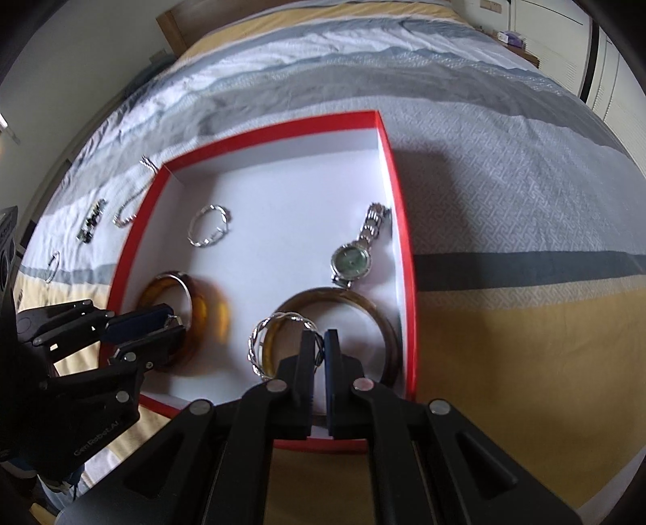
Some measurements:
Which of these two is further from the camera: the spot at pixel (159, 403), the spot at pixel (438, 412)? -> the spot at pixel (159, 403)
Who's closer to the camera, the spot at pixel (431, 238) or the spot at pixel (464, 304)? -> the spot at pixel (464, 304)
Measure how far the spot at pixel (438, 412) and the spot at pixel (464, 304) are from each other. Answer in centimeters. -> 7.6 cm
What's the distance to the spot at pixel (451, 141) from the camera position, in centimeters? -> 16.6 cm
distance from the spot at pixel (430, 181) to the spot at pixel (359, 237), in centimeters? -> 7.0 cm
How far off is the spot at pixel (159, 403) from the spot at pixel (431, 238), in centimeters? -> 19.6 cm
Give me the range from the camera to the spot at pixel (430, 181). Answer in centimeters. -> 15.6 cm
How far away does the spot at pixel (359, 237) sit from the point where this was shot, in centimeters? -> 14.9 cm
